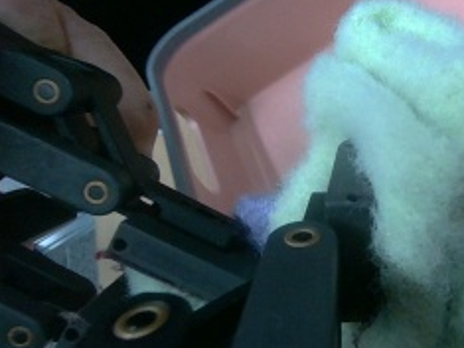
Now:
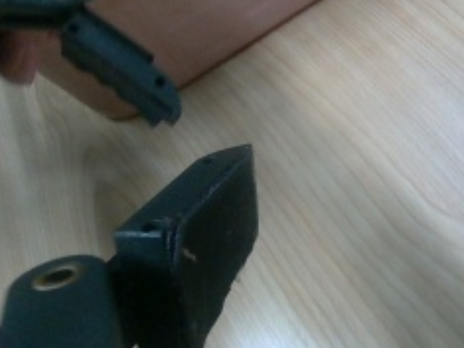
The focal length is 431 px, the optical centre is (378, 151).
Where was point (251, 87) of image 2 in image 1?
hidden
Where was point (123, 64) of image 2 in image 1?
moved
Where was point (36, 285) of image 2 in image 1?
on the gripper
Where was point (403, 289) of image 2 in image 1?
out of view
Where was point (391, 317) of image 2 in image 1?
out of view
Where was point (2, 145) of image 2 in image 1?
hidden
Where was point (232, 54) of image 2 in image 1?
hidden
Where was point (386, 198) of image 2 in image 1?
out of view
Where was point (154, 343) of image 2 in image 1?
on the gripper
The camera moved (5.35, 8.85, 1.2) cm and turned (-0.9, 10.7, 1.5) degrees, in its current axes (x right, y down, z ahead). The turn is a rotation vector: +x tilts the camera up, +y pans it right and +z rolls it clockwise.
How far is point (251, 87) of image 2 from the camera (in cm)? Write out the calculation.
In image 1: hidden, so can't triangulate
Depth ≈ 24.8 cm
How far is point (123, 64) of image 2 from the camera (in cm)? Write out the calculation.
In image 1: it moved, so can't triangulate
Depth ≈ 13.1 cm
